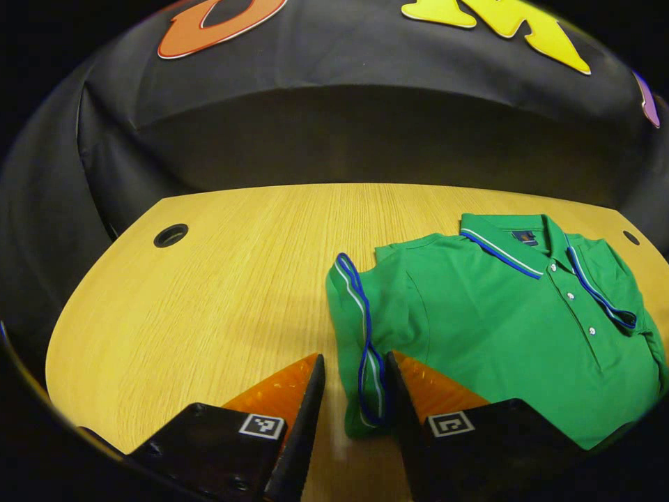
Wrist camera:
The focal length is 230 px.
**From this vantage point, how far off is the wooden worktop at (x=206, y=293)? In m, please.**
Around 0.154 m

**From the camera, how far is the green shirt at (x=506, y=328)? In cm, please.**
Around 11.4 cm

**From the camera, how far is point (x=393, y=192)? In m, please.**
Around 0.252 m

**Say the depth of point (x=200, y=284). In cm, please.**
Around 16.0 cm

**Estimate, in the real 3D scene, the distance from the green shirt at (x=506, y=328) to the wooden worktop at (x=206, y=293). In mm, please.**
Around 228 mm

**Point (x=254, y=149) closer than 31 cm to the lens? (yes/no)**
Yes

